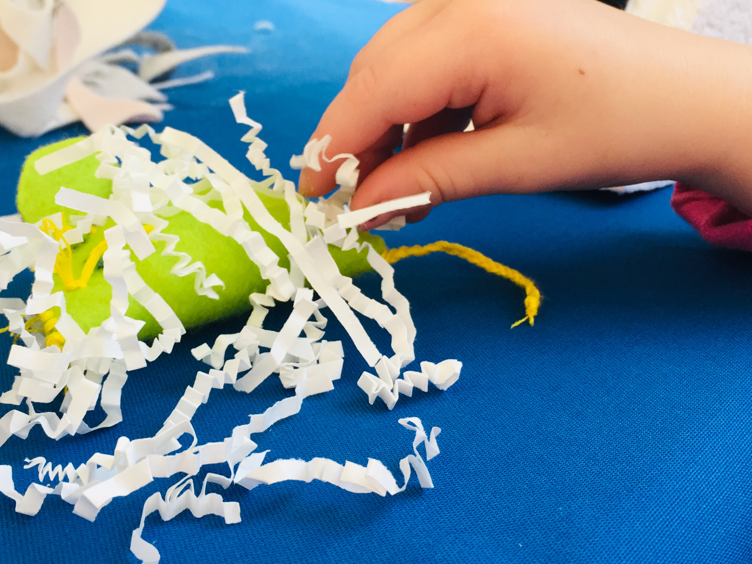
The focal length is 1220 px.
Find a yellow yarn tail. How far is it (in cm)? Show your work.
Location: (479, 262)
Opposite edges: (386, 248), (538, 295)
Apparent size = √((538 − 386)² + (295 − 248)²) = 159 px
Actual size ≈ 4.5 cm
Distance from the camera = focal length × actual size ÷ apparent size = 1220 × 4.5 ÷ 159 = 34.5 cm
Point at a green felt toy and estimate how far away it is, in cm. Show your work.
Location: (161, 262)
Opposite edges: (19, 213), (368, 268)
Apparent size = √((368 − 19)² + (268 − 213)²) = 353 px
Actual size ≈ 9.3 cm
Distance from the camera = focal length × actual size ÷ apparent size = 1220 × 9.3 ÷ 353 = 32.1 cm
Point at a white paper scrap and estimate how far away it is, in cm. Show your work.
Location: (383, 209)
Opposite edges: (336, 222), (430, 196)
Apparent size = √((430 − 336)² + (222 − 196)²) = 98 px
Actual size ≈ 2.5 cm
Distance from the camera = focal length × actual size ÷ apparent size = 1220 × 2.5 ÷ 98 = 31.1 cm
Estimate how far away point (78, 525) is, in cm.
26.8
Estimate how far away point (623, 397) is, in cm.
30.1
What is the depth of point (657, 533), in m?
0.27
